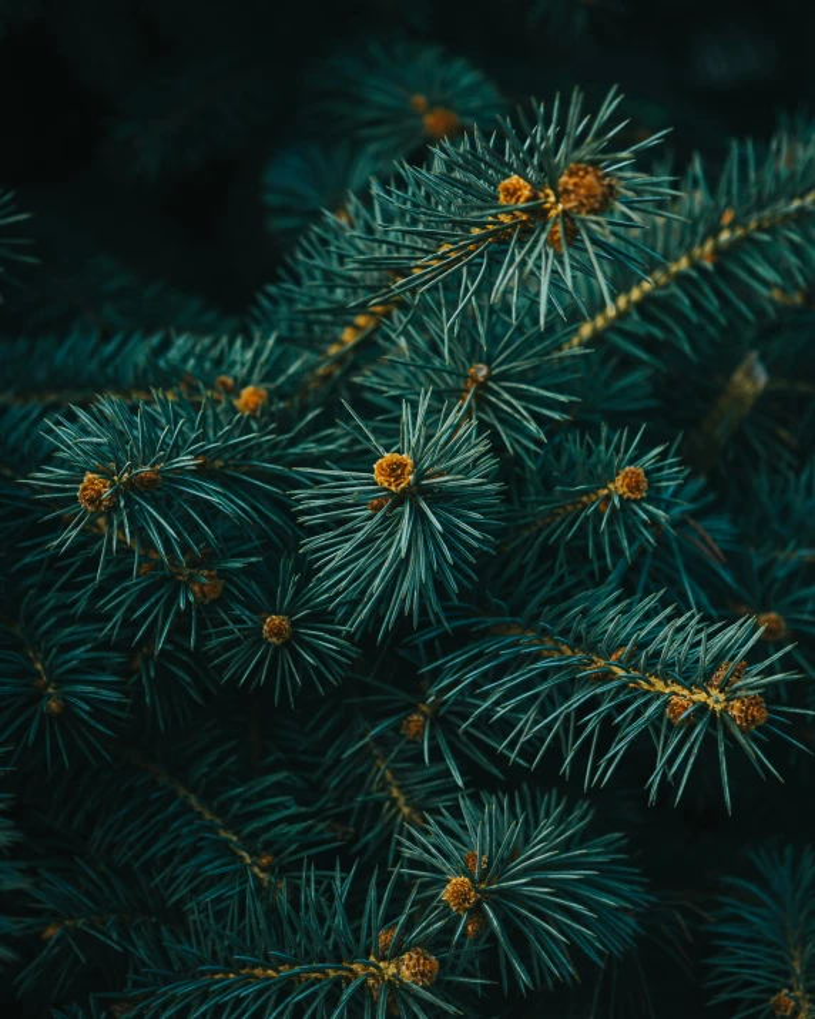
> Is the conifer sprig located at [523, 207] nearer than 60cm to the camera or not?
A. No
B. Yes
B
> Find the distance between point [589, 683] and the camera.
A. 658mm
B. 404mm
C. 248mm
B
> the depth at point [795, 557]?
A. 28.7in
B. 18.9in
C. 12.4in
B
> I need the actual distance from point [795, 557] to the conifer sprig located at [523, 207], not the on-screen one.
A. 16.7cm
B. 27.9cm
A
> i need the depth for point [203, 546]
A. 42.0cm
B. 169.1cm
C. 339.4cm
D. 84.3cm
A
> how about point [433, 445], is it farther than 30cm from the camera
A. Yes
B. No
A
